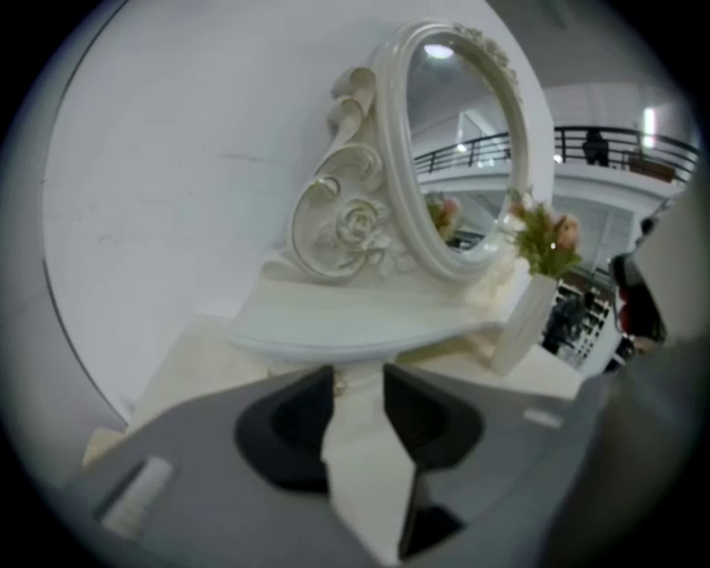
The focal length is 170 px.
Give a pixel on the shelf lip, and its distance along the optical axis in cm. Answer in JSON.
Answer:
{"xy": [334, 331], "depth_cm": 15.0}

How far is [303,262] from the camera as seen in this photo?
21.4cm

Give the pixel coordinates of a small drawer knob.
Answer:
(338, 384)

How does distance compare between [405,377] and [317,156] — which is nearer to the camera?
[405,377]

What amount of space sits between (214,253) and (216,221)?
0.047 m

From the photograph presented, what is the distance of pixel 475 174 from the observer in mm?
2362

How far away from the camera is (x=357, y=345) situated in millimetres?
136

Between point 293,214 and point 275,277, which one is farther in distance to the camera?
point 275,277

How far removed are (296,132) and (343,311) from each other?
0.249 meters

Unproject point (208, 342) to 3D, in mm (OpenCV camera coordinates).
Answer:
(-210, 83, 185)

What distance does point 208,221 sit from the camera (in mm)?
181

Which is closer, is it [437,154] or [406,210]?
[406,210]

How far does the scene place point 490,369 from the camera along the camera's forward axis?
26.4cm

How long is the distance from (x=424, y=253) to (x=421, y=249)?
0.012m

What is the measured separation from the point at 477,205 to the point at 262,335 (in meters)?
3.888

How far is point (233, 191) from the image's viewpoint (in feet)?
0.591

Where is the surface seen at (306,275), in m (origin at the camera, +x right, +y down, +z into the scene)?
(-0.067, -0.012, 0.224)

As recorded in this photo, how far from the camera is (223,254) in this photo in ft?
0.670

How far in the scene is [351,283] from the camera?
0.842ft
